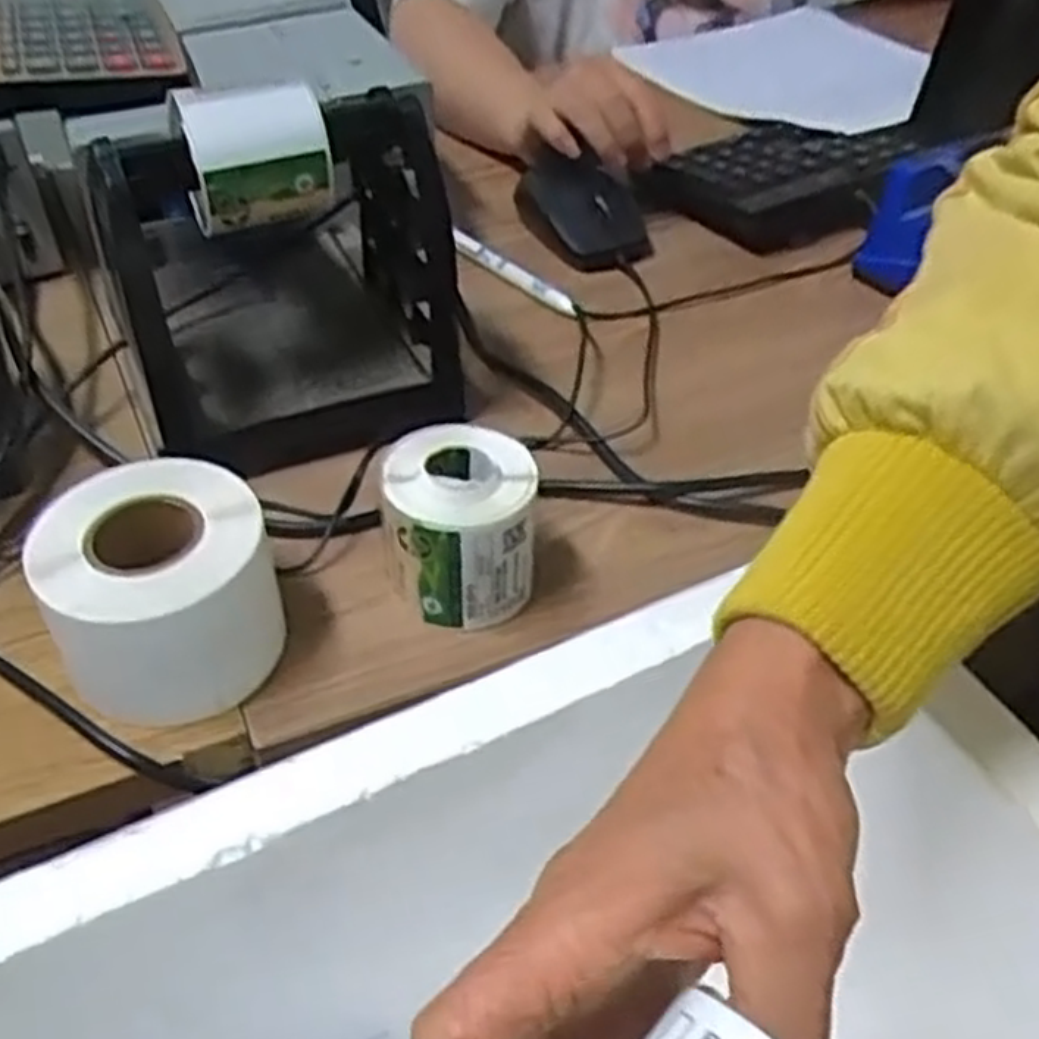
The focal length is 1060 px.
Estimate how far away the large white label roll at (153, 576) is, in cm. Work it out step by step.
Edge pixels: (155, 457), (155, 728)
Physical size ≈ 10.5 cm
Size in pixels = 728 − 457 = 271 px
Distance = focal length × physical size ÷ size in pixels = 1060 × 10.5 ÷ 271 = 41.1 cm
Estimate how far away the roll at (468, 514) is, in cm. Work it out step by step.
Edge pixels: (458, 423), (458, 629)
Physical size ≈ 8.3 cm
Size in pixels = 629 − 423 = 206 px
Distance = focal length × physical size ÷ size in pixels = 1060 × 8.3 ÷ 206 = 42.7 cm
